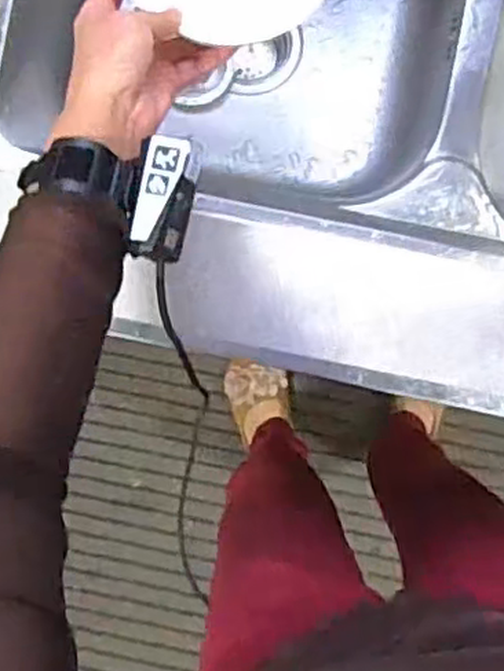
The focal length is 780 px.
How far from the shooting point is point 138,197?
43.9 cm

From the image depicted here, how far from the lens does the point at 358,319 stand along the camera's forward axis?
637mm

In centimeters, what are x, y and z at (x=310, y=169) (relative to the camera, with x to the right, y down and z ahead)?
(6.2, -17.7, 81.8)

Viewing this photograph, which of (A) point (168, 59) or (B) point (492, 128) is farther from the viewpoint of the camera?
(B) point (492, 128)

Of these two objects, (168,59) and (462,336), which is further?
(462,336)

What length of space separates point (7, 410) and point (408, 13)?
625 mm

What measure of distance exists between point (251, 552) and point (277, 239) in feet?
1.18

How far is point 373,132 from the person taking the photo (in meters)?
0.81

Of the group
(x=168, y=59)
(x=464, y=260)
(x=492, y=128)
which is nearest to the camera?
(x=168, y=59)

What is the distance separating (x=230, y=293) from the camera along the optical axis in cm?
63.8

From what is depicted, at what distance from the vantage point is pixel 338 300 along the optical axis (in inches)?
24.97

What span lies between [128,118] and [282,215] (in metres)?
0.22

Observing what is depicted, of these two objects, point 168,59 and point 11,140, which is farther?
point 11,140

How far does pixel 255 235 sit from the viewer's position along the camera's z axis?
0.63m

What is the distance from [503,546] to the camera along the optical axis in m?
0.86

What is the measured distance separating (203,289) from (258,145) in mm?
253

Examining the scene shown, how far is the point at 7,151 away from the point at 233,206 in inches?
7.71

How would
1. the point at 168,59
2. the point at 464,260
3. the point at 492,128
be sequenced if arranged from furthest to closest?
the point at 492,128
the point at 464,260
the point at 168,59

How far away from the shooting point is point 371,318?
636mm

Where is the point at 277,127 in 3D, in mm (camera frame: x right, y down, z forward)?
(27, -226, 824)

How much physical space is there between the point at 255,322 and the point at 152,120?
0.22 m

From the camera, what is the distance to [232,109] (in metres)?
0.82

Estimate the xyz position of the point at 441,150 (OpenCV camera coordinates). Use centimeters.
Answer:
(16.4, -16.2, 67.1)
